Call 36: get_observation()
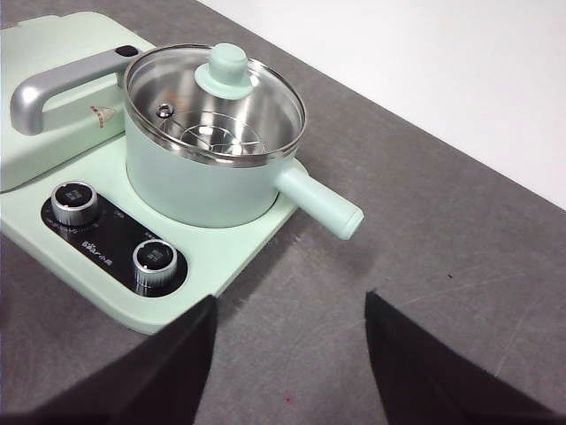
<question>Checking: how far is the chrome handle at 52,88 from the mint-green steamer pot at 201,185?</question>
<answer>Roughly 145 mm in a straight line.</answer>
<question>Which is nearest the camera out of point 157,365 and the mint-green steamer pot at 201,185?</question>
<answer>Point 157,365 is closest.</answer>
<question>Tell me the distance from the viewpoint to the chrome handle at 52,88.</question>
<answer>About 327 mm.</answer>
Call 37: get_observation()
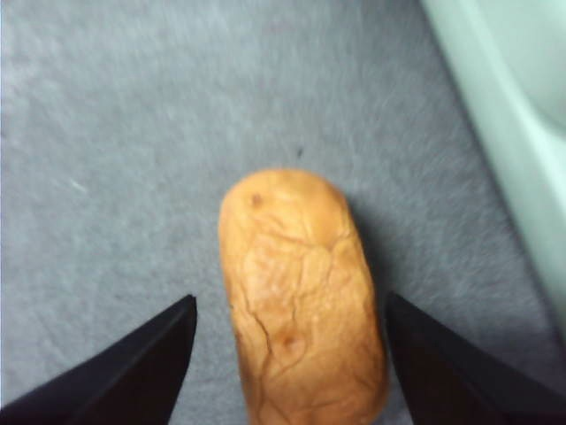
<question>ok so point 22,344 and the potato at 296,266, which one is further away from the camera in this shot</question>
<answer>That's point 22,344.</answer>
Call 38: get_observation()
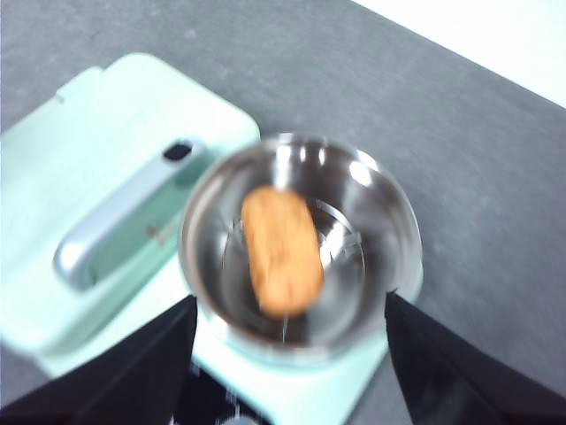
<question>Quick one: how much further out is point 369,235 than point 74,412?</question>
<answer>Depth difference is 241 mm.</answer>
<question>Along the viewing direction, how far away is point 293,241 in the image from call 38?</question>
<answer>Roughly 259 mm from the viewpoint.</answer>
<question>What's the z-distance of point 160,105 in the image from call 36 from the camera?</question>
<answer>That's 378 mm.</answer>
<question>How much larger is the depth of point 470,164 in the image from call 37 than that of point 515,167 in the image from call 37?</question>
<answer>It's 47 mm farther away.</answer>
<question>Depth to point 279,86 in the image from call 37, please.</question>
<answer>192 mm.</answer>
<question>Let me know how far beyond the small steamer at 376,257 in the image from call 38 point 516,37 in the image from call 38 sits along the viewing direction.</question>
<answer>Point 516,37 in the image from call 38 sits 205 mm further back.</answer>
